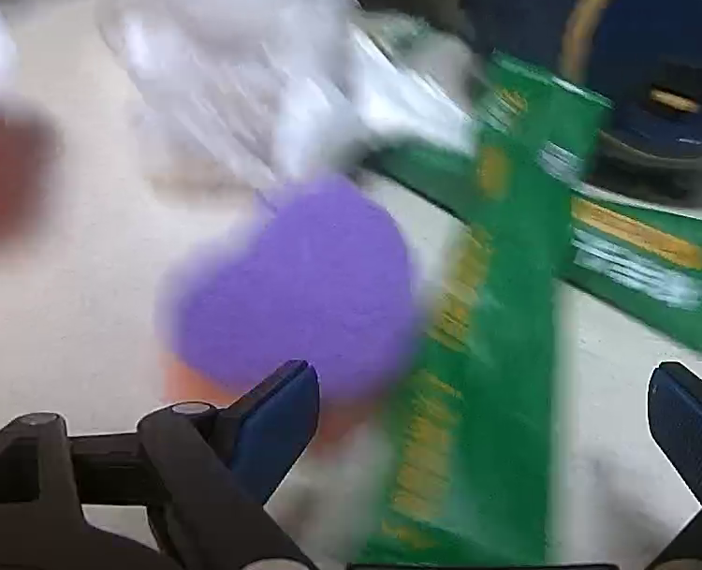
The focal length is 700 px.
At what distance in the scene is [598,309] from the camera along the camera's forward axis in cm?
27.6

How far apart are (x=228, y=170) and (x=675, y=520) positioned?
0.692ft

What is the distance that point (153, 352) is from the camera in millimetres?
215

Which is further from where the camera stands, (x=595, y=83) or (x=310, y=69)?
(x=595, y=83)

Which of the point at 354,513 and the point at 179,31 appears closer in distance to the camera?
the point at 354,513

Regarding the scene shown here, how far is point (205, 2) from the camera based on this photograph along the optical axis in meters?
0.253

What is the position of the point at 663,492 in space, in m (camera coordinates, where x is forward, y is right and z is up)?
(0.202, 0.097, -0.070)

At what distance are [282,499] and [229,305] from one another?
5.4 cm

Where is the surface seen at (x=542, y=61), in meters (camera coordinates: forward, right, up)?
(0.331, 0.095, 0.113)

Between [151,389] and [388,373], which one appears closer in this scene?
[388,373]

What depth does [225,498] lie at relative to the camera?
7.6 cm

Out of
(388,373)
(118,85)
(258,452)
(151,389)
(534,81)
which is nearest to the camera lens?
(258,452)

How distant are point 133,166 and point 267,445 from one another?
0.215m

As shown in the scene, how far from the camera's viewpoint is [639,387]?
241 millimetres

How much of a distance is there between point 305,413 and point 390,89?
0.215 metres

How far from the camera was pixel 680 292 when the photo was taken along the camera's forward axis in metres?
0.262

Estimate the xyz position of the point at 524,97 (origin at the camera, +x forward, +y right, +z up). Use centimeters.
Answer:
(29.2, 7.5, 8.2)

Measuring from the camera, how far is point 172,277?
0.804ft

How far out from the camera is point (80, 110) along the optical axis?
1.061 feet

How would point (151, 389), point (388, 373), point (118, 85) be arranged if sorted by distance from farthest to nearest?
point (118, 85), point (151, 389), point (388, 373)

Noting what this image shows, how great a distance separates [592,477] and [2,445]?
17.4 cm

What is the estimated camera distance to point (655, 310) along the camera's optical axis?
26.5 cm

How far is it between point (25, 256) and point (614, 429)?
0.215m
